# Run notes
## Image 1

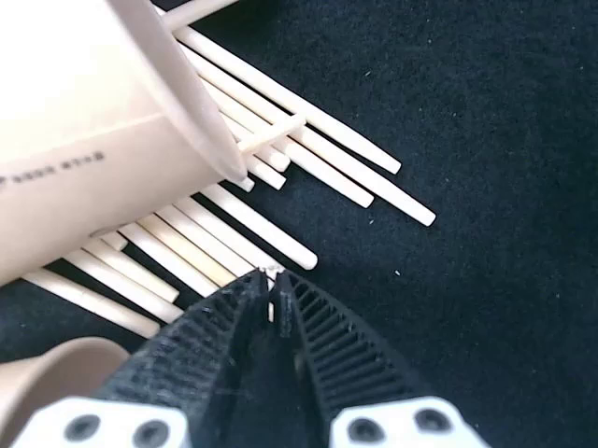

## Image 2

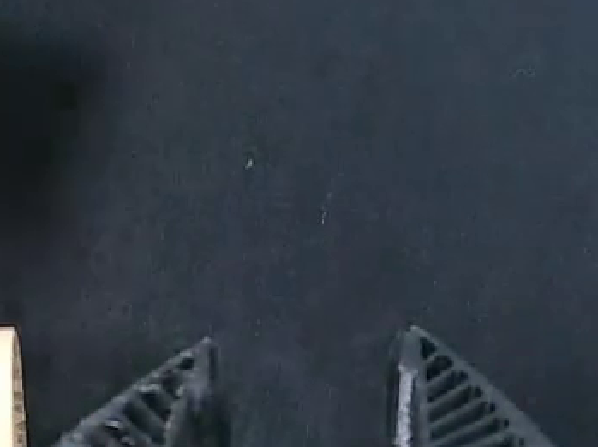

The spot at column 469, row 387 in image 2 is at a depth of 11.7 cm.
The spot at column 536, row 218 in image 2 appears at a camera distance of 23.6 cm.
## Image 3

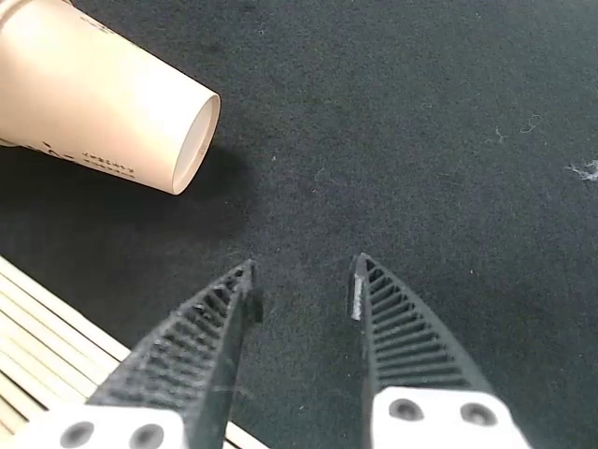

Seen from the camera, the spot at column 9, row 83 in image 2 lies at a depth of 24.3 cm.
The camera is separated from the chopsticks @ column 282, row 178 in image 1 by 14.9 cm.
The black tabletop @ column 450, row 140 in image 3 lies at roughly 25.0 cm from the camera.
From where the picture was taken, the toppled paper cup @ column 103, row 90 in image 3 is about 16.8 cm away.
